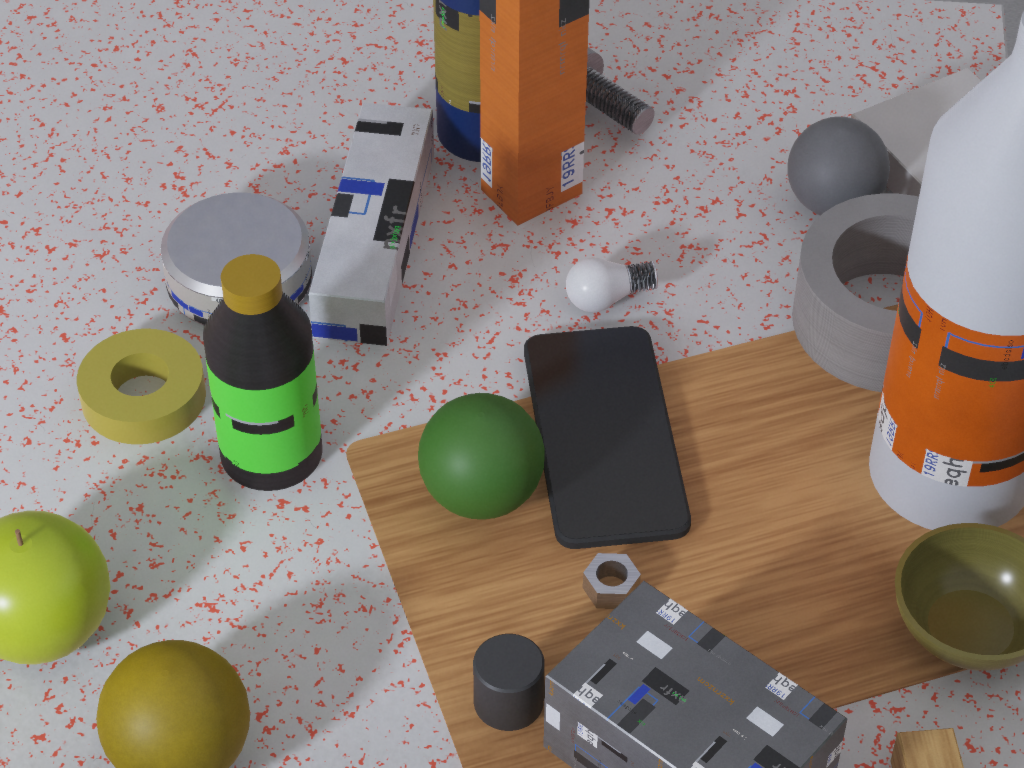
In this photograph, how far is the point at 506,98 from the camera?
4.237 feet

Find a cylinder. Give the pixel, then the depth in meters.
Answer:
[508,682], 1.094 meters

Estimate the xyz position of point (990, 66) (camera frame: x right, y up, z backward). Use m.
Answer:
(0.307, 0.204, -1.453)

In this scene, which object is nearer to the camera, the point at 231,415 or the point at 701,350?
the point at 231,415

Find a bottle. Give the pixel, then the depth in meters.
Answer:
(262,378), 1.152 meters

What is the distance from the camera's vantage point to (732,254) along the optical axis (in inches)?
52.75

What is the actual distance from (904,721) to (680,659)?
13.2 centimetres

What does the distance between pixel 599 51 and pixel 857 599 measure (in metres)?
0.45

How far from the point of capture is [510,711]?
1.10m

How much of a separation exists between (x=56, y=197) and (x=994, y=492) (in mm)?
586

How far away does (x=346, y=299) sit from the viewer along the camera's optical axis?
1265 millimetres

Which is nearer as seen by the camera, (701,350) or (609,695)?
(609,695)

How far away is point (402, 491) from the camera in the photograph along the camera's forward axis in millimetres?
1218

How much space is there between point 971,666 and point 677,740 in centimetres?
17.0

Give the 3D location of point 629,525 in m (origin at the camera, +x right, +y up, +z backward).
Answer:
(0.062, -0.075, -1.193)

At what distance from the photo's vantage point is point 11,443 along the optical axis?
1241 mm

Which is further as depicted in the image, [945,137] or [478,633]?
[478,633]

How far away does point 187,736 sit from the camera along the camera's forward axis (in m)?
1.05

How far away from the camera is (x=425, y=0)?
4.905 ft
